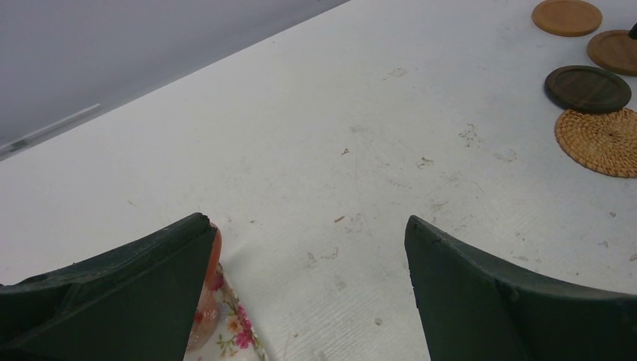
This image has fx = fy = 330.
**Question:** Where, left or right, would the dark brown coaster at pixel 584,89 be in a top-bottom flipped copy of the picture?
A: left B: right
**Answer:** B: right

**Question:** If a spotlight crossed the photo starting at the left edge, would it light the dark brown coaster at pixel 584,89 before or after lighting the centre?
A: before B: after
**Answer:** B: after

